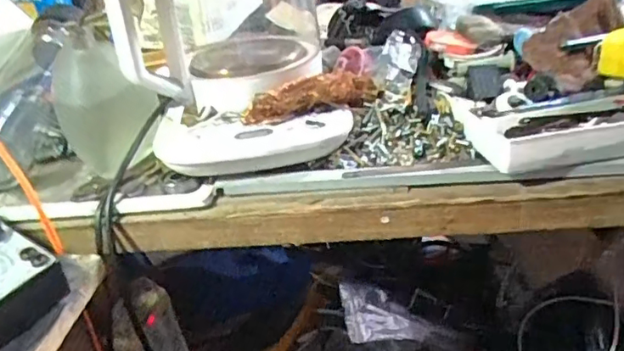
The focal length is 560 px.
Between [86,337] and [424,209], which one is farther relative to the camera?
[86,337]

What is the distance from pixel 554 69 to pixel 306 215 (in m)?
0.241

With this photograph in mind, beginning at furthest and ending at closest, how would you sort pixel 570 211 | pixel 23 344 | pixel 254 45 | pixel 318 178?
pixel 254 45, pixel 318 178, pixel 570 211, pixel 23 344

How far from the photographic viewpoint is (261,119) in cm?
47.9

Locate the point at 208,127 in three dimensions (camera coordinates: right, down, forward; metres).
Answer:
(-0.090, -0.042, 0.490)

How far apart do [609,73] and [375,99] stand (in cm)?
18.8

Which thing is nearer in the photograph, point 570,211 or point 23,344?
point 23,344

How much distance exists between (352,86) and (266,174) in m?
0.111

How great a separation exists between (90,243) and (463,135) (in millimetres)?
318

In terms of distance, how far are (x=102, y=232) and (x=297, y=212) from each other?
163mm

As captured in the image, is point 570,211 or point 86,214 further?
point 86,214

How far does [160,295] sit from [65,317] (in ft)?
0.540

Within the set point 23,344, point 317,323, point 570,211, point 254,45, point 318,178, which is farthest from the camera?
point 317,323

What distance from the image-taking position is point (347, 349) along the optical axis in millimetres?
699

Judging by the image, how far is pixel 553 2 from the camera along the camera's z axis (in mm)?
539

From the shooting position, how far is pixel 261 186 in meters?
0.446

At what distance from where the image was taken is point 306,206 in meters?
0.433

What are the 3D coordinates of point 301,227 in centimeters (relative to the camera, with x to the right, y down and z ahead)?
(-0.8, 4.0, 43.7)

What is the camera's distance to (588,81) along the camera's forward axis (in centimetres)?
46.9

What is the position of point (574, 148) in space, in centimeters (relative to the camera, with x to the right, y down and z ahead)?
(18.4, -1.9, 40.0)

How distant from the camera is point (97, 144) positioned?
49.2 centimetres

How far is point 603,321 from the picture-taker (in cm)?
68.0

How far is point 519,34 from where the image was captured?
1.665ft
